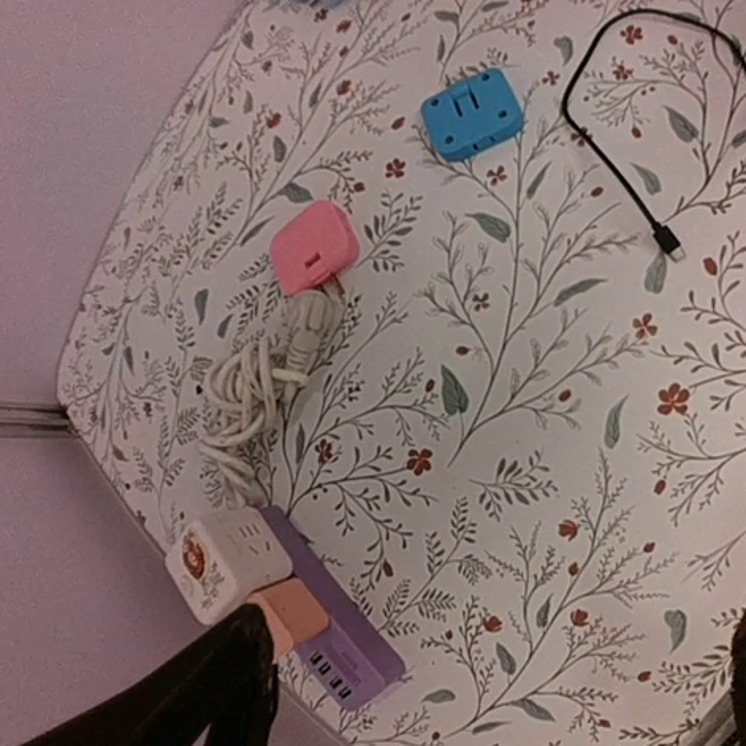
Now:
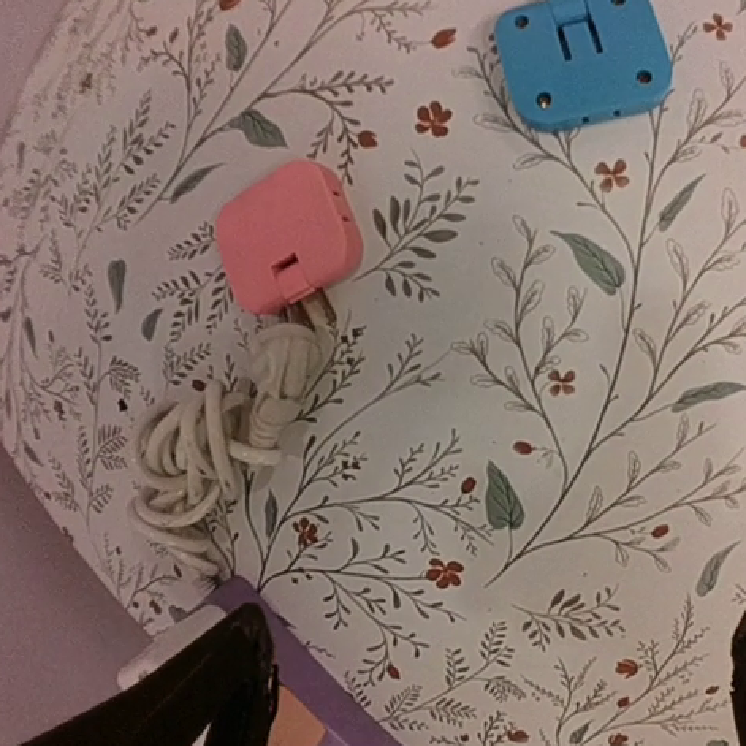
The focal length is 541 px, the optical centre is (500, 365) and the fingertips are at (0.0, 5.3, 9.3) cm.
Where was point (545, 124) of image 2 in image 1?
[452, 153]
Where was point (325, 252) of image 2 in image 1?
[336, 248]
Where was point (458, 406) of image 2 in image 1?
[419, 331]
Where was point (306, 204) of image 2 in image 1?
[324, 224]
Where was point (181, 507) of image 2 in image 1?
[236, 430]
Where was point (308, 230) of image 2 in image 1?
[325, 238]
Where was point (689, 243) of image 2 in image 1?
[547, 201]
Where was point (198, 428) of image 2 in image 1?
[253, 360]
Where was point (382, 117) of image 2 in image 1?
[367, 173]
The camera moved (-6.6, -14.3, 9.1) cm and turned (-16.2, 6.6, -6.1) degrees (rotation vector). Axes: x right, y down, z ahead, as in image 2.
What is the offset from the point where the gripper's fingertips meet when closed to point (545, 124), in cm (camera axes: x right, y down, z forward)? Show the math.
Same point in image 1: (452, 153)
Lens distortion: significant, but it mostly cancels in the depth
Without the rotation = (452, 153) rotated by (16.2, -6.6, 6.1) degrees = (410, -66)
Shift in y = -66 - 124 = -190 px
Pixels from centre = -66 - 365 = -431 px
Depth = (focal length · move down - pixels from centre · move ahead) / shift = (541 · (-14.3) - (-431) · 9.1) / (-190) = (-7736.3 - (-3922.1)) / (-190) = -3814.2 / (-190) = 20.1 cm
Right of the camera ≈ 1.8 cm
Down from the camera ≈ -9.6 cm
Offset = (right, down, depth) - fingertips = (1.8, -9.6, 20.1) - (0.0, 5.3, 9.3) = (1.8, -14.9, 10.8) cm
Is that point where the fingertips would close? no
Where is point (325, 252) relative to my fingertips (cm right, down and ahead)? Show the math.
Same point in image 1: (336, 248)
Lens distortion: small
Without the rotation = (336, 248) rotated by (16.2, -6.6, 6.1) degrees = (265, 38)
Shift in y = 38 - 252 = -214 px
Pixels from centre = 38 - 365 = -327 px
Depth = (focal length · move down - pixels from centre · move ahead) / shift = (541 · (-14.3) - (-327) · 9.1) / (-214) = (-7736.3 - (-2975.7)) / (-214) = -4760.6 / (-214) = 22.2 cm
Right of the camera ≈ -7.6 cm
Down from the camera ≈ -4.9 cm
Offset = (right, down, depth) - fingertips = (-7.6, -4.9, 22.2) - (0.0, 5.3, 9.3) = (-7.6, -10.2, 12.9) cm
Is that point where the fingertips would close? no
